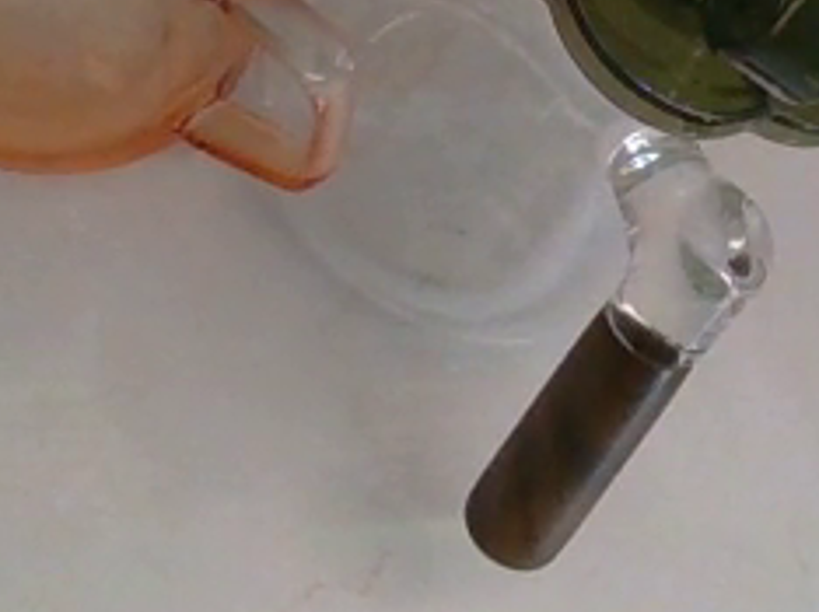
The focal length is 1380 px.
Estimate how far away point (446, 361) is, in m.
0.327
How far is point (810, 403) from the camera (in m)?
0.371
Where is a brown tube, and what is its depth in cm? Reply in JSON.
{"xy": [603, 396], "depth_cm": 25.5}
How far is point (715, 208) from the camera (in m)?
0.244
